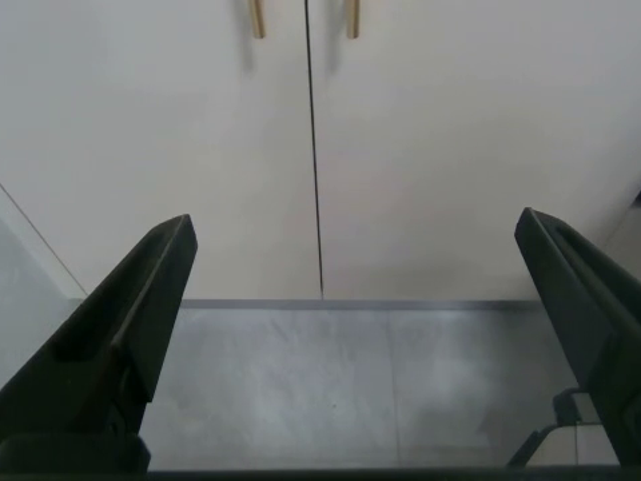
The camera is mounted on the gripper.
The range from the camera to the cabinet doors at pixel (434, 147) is 45cm.
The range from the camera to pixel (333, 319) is 78cm.
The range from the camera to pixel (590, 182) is 49cm.
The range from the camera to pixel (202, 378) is 71cm.
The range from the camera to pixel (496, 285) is 64cm.
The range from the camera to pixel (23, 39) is 37cm.
